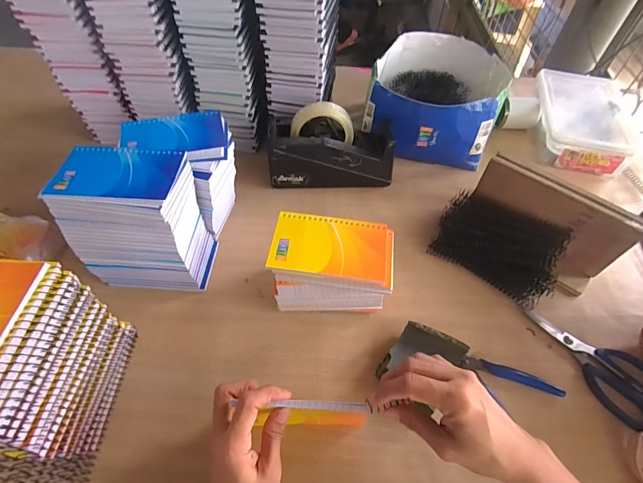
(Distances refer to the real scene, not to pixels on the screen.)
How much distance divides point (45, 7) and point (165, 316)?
505 millimetres

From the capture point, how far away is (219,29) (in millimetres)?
516

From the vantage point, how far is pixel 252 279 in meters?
0.512

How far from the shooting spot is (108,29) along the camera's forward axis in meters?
0.518

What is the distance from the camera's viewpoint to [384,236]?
42.7 centimetres

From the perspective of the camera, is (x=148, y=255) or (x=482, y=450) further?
(x=148, y=255)

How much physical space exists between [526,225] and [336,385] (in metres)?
0.363

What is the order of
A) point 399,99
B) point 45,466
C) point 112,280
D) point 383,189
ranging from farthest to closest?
1. point 383,189
2. point 399,99
3. point 112,280
4. point 45,466

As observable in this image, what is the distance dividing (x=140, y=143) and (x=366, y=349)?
0.409 metres

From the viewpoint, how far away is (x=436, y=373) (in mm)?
309

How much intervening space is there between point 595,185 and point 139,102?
85.3cm

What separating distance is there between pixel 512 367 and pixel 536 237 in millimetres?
195

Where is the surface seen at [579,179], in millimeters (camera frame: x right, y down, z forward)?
(498, -119, 685)

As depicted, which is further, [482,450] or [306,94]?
[306,94]

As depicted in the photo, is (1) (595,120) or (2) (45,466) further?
(1) (595,120)

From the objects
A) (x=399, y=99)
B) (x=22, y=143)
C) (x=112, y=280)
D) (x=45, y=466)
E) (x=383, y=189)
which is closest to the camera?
(x=45, y=466)

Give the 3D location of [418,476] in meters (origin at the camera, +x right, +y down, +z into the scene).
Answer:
(0.103, 0.248, 0.373)

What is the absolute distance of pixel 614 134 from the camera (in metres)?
0.689

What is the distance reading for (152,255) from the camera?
1.446ft

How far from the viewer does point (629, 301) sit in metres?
0.510

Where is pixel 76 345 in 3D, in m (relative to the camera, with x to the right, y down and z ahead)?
(-0.235, 0.100, 0.339)

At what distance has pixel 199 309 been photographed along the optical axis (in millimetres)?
481

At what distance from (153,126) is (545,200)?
1.833ft
